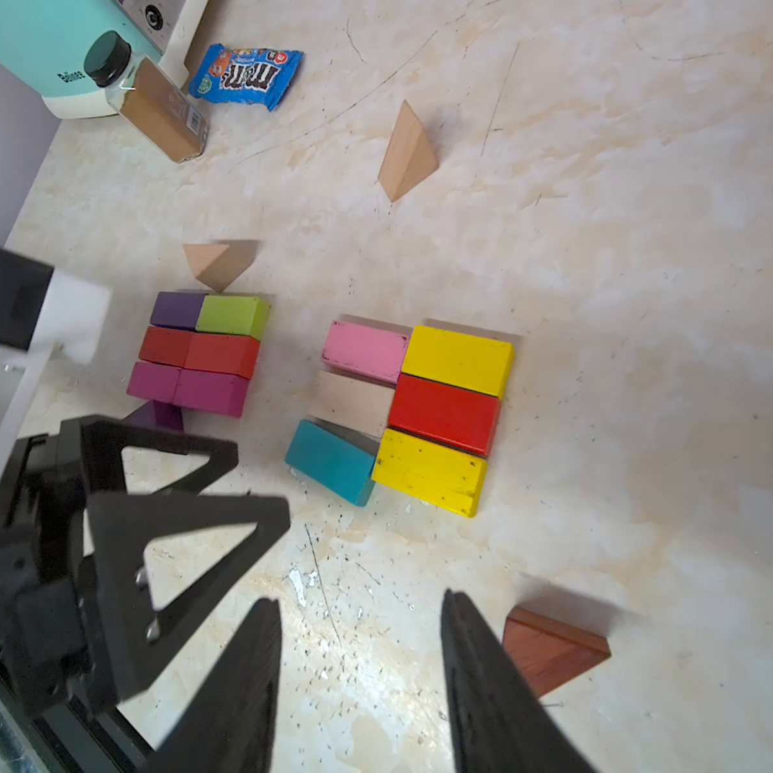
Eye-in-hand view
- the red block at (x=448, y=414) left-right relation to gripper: right
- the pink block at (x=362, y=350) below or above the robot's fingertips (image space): above
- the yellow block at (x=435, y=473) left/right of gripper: right
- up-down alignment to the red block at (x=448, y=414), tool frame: down 5 cm
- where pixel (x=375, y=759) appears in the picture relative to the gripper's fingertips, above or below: below
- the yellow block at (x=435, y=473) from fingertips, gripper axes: right 4 cm / down 7 cm / forward 13 cm
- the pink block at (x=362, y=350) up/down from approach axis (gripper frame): down 3 cm
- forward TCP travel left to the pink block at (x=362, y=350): 20 cm
